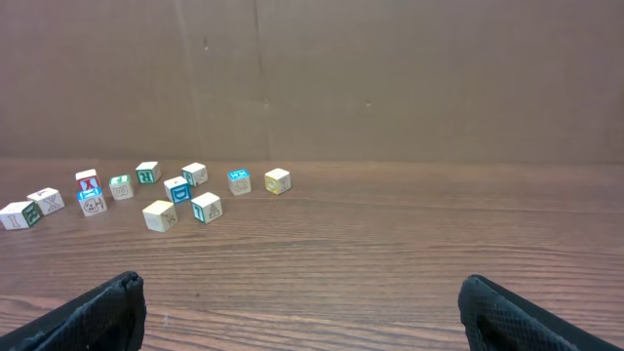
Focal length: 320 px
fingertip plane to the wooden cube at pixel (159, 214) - 29.5 centimetres
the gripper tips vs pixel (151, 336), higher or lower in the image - higher
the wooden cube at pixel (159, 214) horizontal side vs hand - left
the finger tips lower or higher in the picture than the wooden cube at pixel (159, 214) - lower
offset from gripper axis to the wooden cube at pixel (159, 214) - 20.6 centimetres to the left; 15.6 centimetres down
